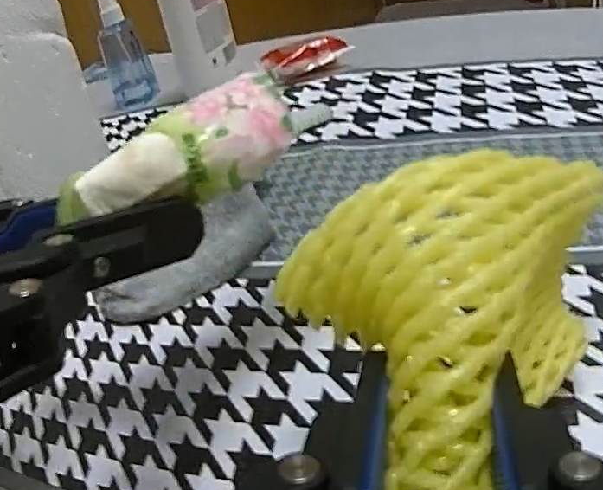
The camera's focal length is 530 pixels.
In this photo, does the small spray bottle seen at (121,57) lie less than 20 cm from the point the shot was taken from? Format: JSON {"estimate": false}
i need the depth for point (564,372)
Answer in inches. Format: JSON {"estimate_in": 4.6}
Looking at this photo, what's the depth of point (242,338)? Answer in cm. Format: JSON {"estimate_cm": 21.5}
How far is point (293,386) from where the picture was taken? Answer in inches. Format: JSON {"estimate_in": 7.4}
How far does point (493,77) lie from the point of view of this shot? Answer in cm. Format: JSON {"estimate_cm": 36.0}
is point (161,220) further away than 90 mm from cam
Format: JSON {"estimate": true}
